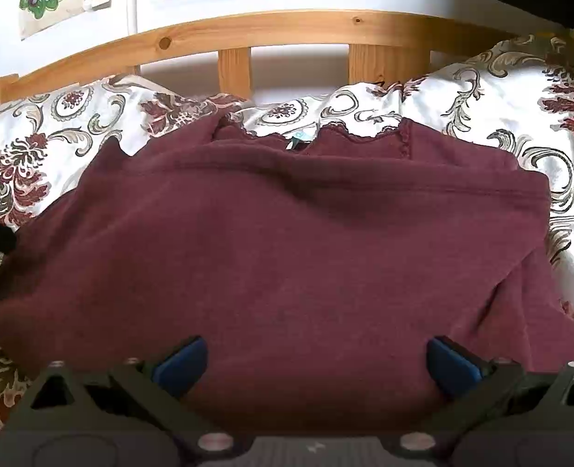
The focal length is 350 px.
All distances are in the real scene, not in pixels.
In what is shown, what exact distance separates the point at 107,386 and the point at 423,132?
28.4 centimetres

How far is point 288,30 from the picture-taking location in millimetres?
436

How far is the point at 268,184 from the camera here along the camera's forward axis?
24.1cm

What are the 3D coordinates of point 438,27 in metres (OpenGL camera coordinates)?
(0.213, 0.310, -0.405)

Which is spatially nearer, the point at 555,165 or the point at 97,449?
the point at 97,449

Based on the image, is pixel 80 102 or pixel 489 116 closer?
pixel 489 116

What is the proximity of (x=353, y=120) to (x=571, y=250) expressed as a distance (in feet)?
0.868

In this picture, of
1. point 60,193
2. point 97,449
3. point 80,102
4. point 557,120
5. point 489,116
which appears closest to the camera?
point 97,449

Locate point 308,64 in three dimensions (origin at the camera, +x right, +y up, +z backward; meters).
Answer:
(0.028, 0.257, -0.478)

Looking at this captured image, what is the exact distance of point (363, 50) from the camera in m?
0.440

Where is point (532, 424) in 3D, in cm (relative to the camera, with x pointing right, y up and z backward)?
(5.0, -3.8, -4.9)

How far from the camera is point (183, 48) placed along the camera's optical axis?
0.458 m

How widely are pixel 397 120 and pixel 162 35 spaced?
387mm

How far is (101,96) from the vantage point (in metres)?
0.443

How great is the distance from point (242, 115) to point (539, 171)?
344mm

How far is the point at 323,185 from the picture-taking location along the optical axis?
22.6cm

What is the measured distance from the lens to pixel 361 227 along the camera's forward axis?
0.206 m

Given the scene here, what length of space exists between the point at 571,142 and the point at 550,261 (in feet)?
0.400

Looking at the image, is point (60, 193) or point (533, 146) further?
point (60, 193)

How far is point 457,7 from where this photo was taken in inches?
17.06

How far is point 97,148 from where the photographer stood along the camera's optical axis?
0.414 meters

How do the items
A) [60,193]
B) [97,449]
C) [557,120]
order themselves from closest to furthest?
[97,449] < [557,120] < [60,193]
